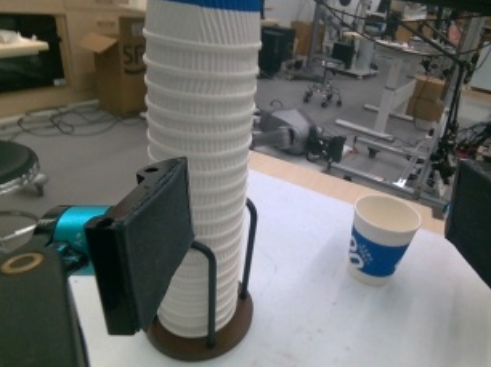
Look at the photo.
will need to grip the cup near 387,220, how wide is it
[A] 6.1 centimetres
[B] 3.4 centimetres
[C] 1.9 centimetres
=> A
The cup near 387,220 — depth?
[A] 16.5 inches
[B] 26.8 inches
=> A
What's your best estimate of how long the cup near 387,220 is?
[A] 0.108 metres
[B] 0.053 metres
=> A
